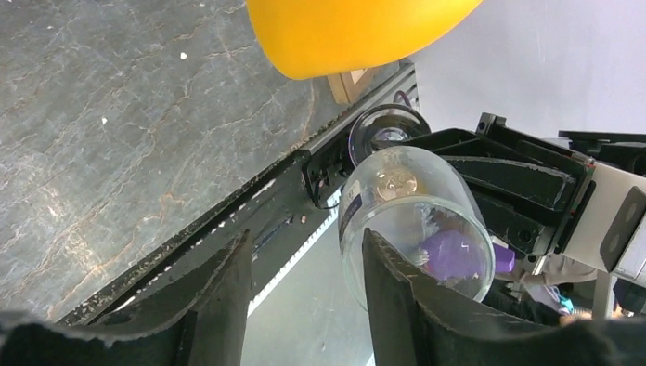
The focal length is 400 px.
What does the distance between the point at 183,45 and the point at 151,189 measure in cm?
13.6

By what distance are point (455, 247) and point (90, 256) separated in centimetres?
28.9

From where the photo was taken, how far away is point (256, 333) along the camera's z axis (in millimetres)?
494

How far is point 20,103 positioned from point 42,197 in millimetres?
67

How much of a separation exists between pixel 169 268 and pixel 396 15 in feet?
1.034

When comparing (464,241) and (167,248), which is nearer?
(464,241)

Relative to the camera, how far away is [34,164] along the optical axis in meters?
0.277

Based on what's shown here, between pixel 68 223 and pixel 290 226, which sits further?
pixel 290 226

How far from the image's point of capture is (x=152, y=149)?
354mm

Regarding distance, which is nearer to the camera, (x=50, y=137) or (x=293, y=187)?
(x=50, y=137)

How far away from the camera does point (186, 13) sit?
0.367 metres

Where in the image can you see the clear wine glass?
(405, 192)

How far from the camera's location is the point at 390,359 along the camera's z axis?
9.1 centimetres

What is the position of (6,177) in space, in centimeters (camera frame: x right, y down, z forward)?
(-21.5, -0.3, 26.4)

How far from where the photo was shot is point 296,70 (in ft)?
0.690

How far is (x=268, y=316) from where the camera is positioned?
0.511m

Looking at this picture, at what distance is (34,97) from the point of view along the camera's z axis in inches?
10.76

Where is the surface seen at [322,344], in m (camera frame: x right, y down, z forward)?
(-0.001, 0.252, 0.627)
